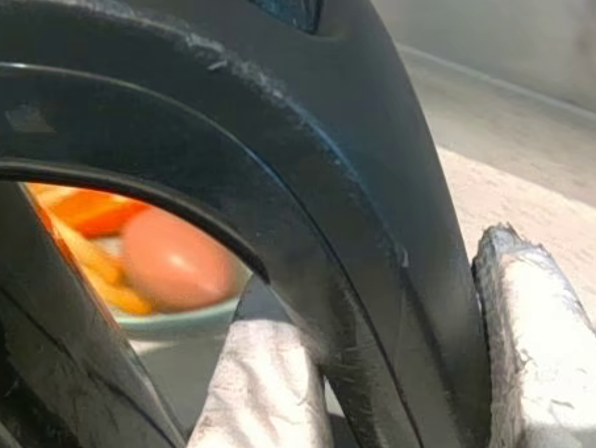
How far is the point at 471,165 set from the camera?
471 mm

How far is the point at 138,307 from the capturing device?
1.276ft

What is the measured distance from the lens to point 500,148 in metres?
0.459

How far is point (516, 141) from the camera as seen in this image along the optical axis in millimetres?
453
